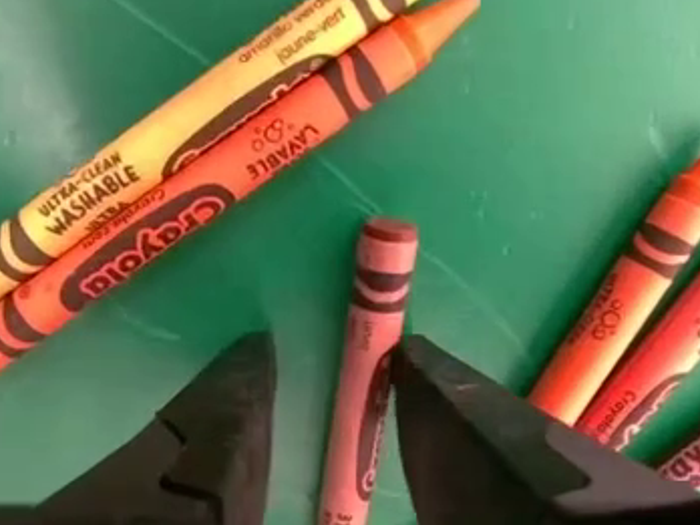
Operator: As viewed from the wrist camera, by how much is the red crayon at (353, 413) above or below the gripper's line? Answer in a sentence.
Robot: Offset is 0.2 inches down.
